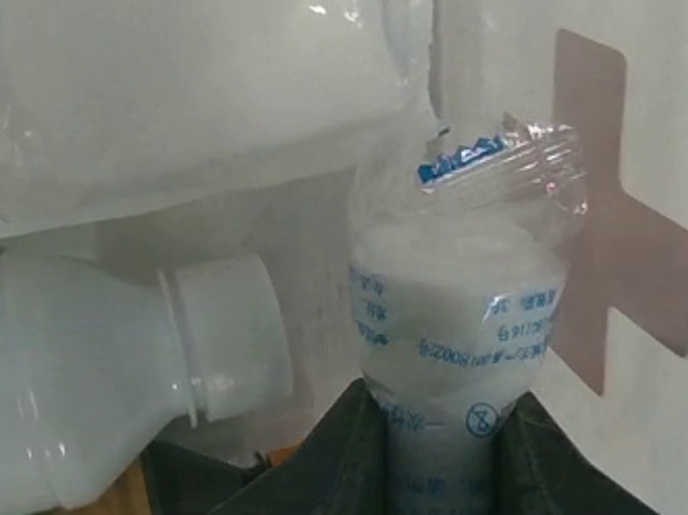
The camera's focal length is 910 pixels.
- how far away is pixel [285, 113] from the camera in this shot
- 14.8 centimeters
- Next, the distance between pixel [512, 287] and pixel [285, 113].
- 5.2 centimeters
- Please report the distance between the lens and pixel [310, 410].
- 21.1 centimeters
